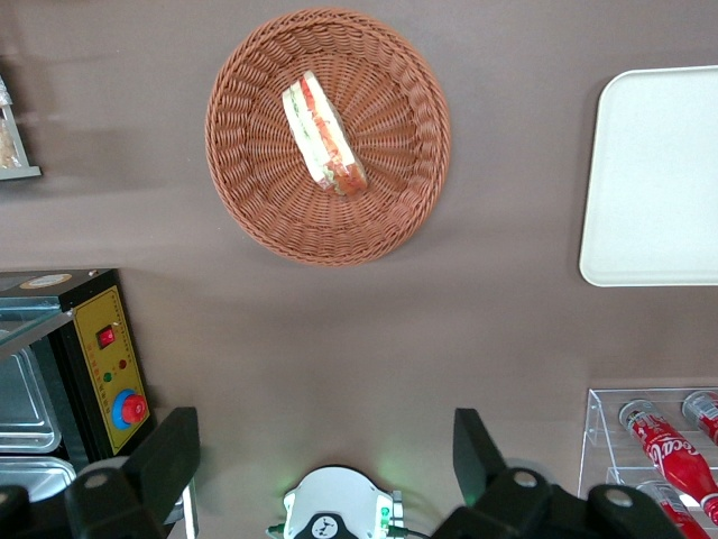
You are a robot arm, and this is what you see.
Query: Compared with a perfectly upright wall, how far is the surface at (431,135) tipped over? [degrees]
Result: 33
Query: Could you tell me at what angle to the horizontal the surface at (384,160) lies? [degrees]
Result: 1
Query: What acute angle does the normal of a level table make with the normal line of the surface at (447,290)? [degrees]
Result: 0
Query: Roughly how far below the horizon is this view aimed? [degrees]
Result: 71
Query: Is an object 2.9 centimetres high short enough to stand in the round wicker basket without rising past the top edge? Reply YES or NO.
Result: YES.
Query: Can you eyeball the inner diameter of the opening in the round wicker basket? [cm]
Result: 27.7
